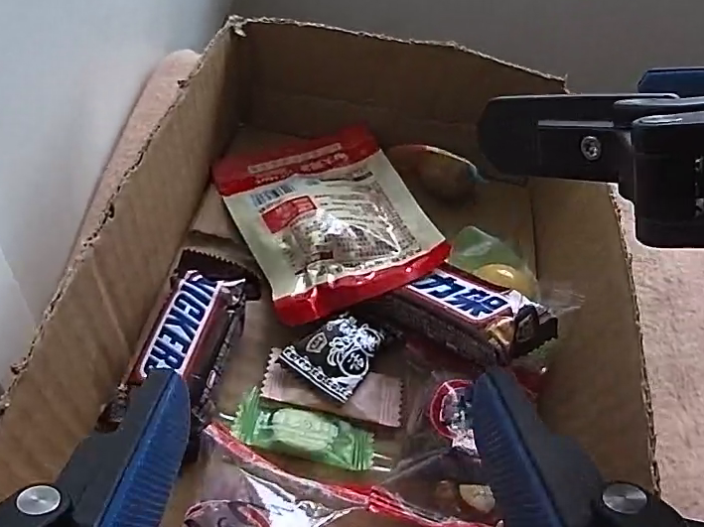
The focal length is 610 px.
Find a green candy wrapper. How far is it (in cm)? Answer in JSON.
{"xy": [284, 429], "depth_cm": 19.5}
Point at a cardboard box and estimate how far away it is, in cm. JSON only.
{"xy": [268, 79], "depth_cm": 29.3}
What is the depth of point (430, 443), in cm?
18.4
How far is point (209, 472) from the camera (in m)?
0.163
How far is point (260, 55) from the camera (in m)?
0.285
